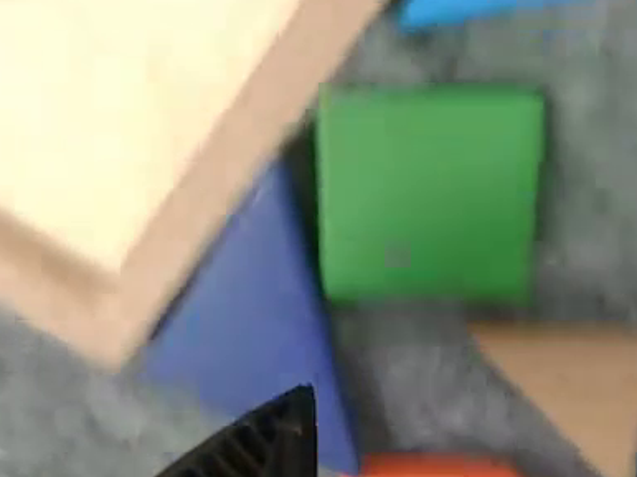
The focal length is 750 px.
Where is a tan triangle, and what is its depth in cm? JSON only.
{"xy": [580, 383], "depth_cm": 14.0}
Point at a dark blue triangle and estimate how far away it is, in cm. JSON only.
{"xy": [251, 321], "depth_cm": 13.2}
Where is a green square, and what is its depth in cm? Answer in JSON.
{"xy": [431, 192], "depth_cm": 12.3}
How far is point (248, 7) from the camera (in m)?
0.115
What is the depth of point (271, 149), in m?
0.122
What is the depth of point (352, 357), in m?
0.144
